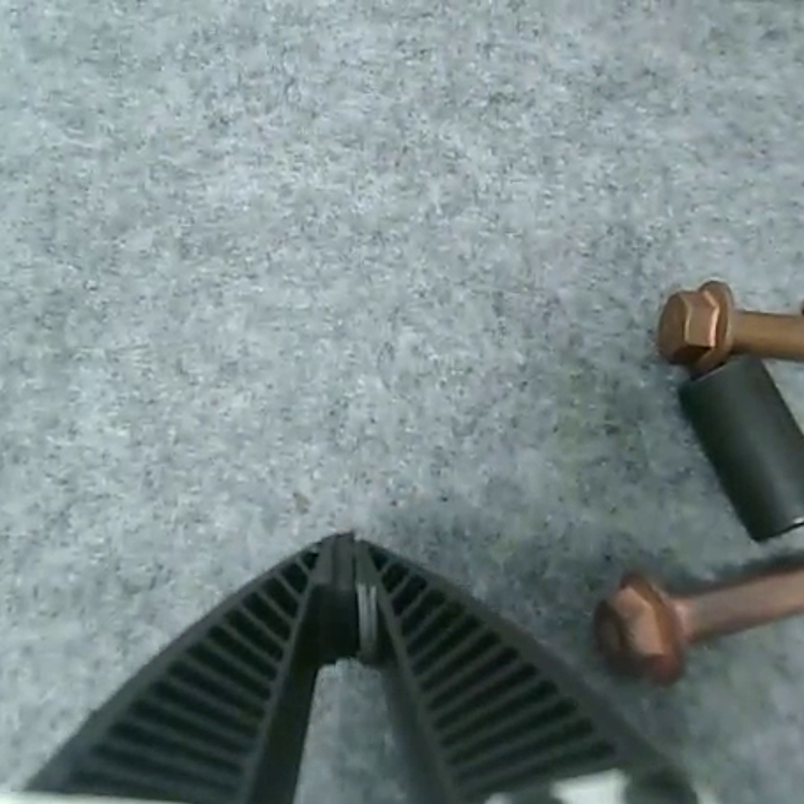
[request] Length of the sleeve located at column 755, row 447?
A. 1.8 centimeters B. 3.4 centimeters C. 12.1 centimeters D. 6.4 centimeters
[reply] B.
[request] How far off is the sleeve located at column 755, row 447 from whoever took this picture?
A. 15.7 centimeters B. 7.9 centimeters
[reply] A.
